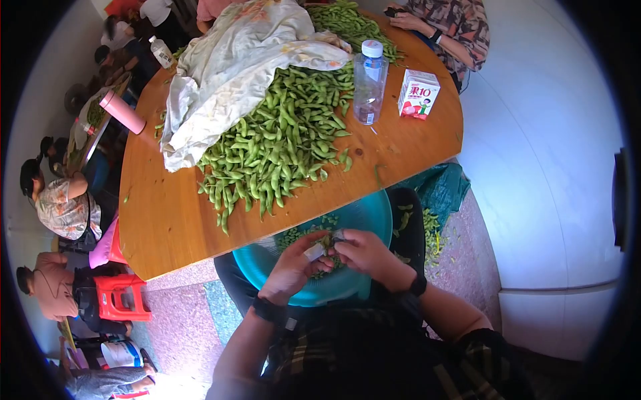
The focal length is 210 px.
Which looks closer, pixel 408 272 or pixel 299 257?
pixel 408 272

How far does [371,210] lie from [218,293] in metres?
1.044

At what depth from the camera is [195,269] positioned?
3.647 feet

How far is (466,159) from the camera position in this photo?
108.7 centimetres

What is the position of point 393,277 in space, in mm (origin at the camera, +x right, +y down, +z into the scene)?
(123, 126, 297)

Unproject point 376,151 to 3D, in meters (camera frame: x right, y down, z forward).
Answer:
(0.118, -0.094, 0.382)

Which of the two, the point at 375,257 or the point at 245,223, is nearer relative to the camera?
the point at 375,257

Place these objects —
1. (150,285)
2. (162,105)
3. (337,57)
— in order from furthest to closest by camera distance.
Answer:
1. (150,285)
2. (162,105)
3. (337,57)

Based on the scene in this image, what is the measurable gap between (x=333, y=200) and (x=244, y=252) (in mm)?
315

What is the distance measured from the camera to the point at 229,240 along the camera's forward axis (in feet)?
1.165

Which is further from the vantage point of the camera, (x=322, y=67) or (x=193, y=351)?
(x=193, y=351)

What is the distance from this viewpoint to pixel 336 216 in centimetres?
64.7

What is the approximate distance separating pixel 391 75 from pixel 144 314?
1950 mm

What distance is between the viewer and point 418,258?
455mm

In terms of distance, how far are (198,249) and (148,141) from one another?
46.5cm

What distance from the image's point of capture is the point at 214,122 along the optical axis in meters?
0.380

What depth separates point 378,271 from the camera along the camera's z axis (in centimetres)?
30.9

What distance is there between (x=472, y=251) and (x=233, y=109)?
1481 millimetres

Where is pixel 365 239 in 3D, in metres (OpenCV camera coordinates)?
(0.083, 0.068, 0.338)

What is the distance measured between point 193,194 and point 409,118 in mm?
510

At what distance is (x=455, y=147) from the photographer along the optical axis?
371 millimetres

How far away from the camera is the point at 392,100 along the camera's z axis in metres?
0.416

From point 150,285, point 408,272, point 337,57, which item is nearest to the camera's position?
point 408,272
